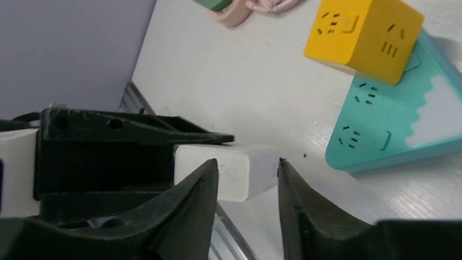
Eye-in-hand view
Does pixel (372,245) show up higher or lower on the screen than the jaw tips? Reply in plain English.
In the 2D image, pixel (372,245) appears lower than the jaw tips.
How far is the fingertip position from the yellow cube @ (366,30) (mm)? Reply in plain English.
The distance from the fingertips to the yellow cube @ (366,30) is 137 mm.
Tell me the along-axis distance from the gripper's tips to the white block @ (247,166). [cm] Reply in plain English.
Counting only the direction the gripper points, the white block @ (247,166) is ahead of the jaw tips by 1.7 cm.
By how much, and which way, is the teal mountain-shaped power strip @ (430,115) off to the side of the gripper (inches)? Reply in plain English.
I need to move sideways to line up with the teal mountain-shaped power strip @ (430,115), and the move is 5.1 in right.
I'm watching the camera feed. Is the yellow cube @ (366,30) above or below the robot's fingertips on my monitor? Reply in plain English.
The yellow cube @ (366,30) appears above the robot's fingertips in the image.
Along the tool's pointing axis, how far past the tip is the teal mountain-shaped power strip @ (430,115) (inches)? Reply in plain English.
The gripper's remaining advance to be level with the teal mountain-shaped power strip @ (430,115) is 2.7 in.
